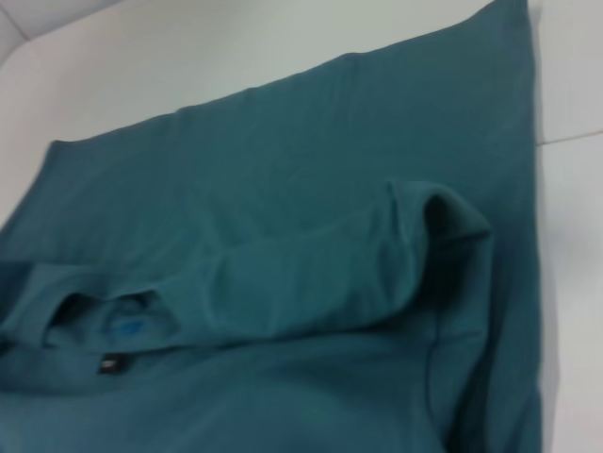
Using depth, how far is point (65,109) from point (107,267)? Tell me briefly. I get 0.380 metres.
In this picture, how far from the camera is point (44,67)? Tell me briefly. Looks like 0.924 metres.
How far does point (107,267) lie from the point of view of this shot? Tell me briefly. It's roughly 0.466 metres from the lens.
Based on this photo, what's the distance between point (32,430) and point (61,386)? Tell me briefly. roughly 0.032 metres
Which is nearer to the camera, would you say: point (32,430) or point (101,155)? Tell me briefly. Point (32,430) is in front.
